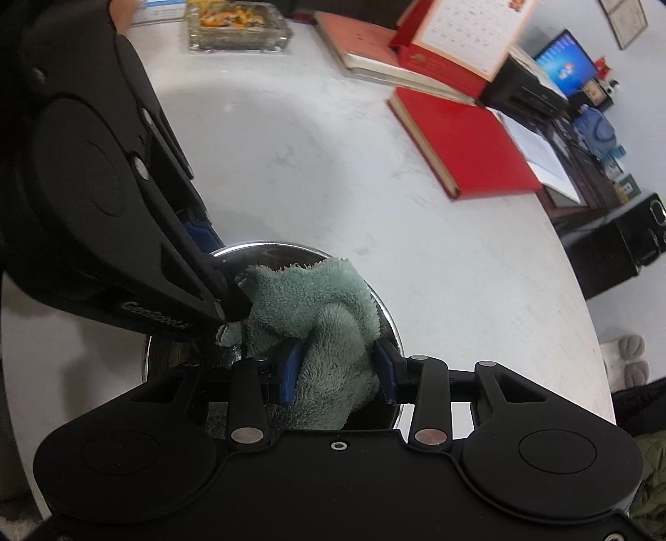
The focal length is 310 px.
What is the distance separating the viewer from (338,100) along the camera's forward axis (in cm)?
32.7

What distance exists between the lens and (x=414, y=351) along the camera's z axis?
0.762 ft

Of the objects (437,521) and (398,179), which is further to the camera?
(398,179)

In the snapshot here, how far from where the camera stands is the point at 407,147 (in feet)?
1.10

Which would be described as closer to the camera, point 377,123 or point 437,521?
point 437,521

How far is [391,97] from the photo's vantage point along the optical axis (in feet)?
1.15

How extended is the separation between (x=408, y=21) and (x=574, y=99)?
1349mm

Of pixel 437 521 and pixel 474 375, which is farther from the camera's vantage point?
pixel 474 375

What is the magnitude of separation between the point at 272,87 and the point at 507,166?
332 mm

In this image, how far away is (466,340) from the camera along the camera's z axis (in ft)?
0.84

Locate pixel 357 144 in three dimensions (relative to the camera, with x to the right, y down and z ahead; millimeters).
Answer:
(19, -135, 303)

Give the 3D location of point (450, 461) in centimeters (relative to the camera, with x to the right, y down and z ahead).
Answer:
(2.1, 3.5, 4.9)

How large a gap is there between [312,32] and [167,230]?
490 mm

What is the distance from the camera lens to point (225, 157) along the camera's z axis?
0.776 feet

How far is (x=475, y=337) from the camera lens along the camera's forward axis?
0.26 metres

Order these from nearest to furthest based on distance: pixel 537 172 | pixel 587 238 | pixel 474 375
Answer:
pixel 474 375 < pixel 537 172 < pixel 587 238

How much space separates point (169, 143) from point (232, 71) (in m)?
0.25

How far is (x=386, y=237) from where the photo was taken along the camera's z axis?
0.874 feet

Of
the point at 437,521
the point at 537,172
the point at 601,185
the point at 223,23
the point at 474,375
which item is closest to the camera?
the point at 437,521

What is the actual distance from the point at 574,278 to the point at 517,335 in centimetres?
22.5

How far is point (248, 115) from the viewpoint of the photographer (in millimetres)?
265

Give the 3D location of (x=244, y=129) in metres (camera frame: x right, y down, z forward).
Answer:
(-0.088, -0.135, 0.256)
